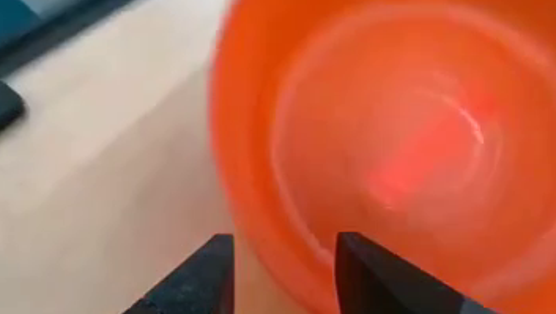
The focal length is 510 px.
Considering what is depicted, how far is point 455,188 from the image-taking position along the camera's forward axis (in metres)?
0.139

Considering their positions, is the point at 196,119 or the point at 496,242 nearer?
the point at 496,242

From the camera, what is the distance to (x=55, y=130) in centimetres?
14.9

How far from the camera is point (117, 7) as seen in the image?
7.71 inches

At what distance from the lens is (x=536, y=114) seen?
138 millimetres

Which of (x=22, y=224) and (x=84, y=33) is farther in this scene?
(x=84, y=33)

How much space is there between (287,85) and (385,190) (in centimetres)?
3.7

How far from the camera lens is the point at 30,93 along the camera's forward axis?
0.156m

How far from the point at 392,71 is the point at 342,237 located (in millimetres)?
56

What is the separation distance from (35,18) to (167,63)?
5.2 centimetres

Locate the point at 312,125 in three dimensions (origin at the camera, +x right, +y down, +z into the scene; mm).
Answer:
(9, -8, 135)

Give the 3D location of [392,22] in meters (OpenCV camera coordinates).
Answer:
(0.030, -0.036, 0.139)

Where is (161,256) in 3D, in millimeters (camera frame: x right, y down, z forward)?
(-31, 26, 130)

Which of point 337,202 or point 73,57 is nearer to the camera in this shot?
point 337,202

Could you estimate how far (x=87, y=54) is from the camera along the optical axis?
0.571ft

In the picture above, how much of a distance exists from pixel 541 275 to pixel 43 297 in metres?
0.120

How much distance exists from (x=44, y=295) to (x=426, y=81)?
0.112 meters

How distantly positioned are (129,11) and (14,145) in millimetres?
78

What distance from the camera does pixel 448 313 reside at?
0.235 feet

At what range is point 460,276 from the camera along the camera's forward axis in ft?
0.431

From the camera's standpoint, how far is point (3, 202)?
0.423 feet
